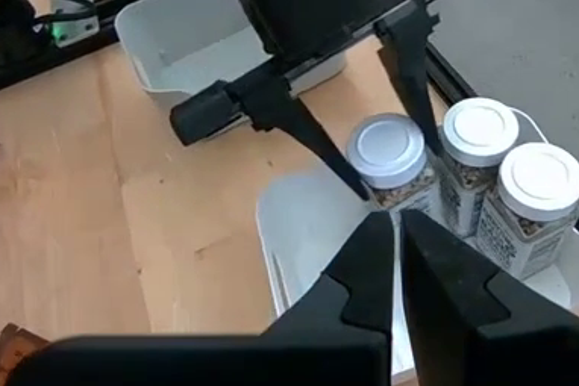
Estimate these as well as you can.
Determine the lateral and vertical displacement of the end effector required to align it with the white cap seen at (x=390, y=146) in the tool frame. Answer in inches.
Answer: 0.6 right and 1.6 down
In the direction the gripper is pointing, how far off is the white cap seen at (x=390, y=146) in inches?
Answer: 6.4
